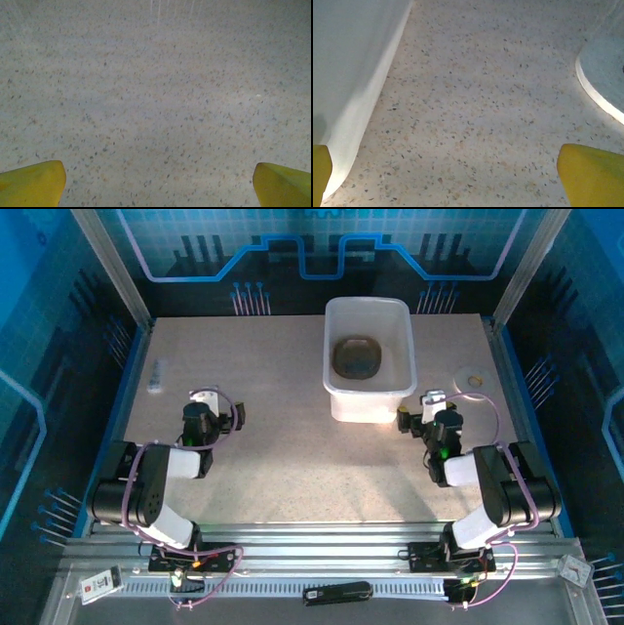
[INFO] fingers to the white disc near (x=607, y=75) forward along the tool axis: 12.3 centimetres
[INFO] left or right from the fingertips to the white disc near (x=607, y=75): Right
